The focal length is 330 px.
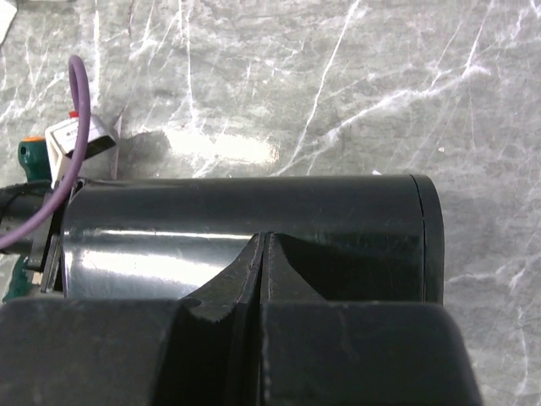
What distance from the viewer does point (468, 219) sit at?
30.9 cm

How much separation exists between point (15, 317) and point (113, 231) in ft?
0.464

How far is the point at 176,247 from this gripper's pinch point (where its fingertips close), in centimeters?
4.3

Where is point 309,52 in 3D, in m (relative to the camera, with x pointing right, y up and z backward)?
(0.032, 0.145, -0.323)

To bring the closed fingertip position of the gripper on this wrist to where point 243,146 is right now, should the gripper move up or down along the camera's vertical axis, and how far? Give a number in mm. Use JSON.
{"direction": "up", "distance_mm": 74}

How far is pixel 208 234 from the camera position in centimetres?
15.4

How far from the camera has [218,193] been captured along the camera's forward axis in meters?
0.164

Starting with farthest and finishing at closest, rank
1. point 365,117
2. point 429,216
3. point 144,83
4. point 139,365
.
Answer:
point 144,83, point 365,117, point 429,216, point 139,365

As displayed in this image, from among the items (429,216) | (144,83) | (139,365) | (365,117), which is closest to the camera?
(139,365)

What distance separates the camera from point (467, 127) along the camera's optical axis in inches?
11.93

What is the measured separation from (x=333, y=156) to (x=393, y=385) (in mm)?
307

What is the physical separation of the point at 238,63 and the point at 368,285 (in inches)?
10.68

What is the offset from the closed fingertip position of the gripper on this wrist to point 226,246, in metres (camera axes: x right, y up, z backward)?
(-0.018, -0.002, -0.003)

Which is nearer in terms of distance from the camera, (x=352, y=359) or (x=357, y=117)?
(x=352, y=359)

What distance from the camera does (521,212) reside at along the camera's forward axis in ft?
0.986

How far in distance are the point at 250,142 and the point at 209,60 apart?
0.095 m

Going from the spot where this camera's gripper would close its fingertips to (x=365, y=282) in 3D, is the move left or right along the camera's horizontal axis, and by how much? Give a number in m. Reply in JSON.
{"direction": "right", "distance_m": 0.044}

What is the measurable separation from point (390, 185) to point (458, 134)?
196 mm

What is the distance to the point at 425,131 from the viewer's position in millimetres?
310

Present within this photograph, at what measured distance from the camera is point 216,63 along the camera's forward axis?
13.37 inches

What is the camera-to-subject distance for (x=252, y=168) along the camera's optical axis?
0.341m

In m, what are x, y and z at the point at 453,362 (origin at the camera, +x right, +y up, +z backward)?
(0.016, -0.015, -0.030)

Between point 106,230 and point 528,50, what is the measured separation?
1.192ft

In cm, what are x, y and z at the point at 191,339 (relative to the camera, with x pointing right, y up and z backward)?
(-1.0, -1.7, -4.0)

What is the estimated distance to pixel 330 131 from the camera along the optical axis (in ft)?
1.066

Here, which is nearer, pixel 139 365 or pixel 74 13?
pixel 139 365

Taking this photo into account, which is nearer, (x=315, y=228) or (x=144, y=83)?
(x=315, y=228)
